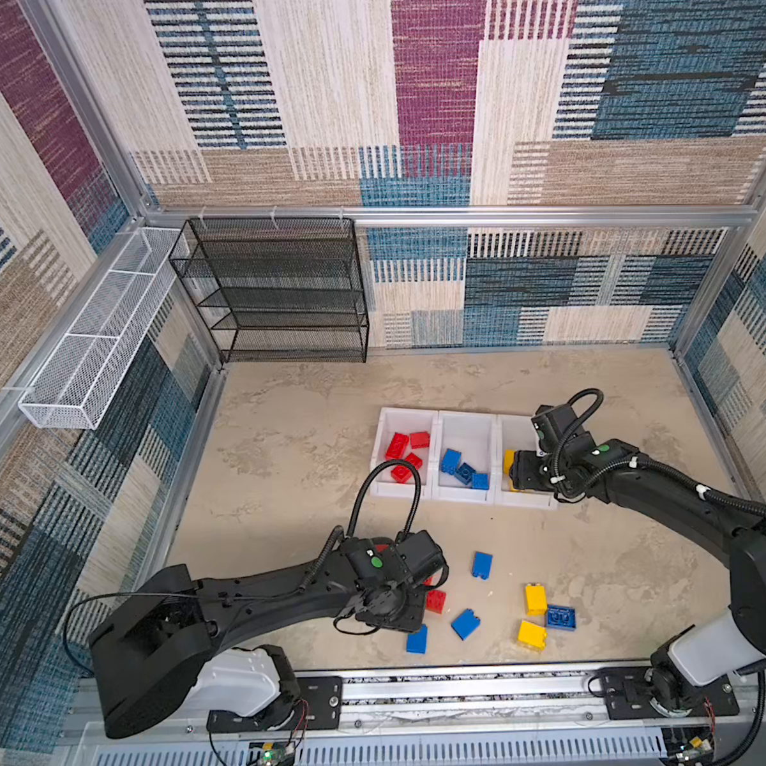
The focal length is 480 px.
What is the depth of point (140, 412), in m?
0.945
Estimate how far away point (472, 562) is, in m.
0.881
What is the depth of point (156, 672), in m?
0.411
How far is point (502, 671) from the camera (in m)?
0.783
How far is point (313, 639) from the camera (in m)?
0.813
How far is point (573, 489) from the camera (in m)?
0.674
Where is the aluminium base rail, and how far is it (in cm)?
(445, 716), 74.2 cm
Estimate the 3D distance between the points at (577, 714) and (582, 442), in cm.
42.6
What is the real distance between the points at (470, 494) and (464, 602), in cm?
19.7
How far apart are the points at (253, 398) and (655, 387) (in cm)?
95.1
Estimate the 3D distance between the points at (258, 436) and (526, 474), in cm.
60.6
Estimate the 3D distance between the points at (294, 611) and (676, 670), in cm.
51.1
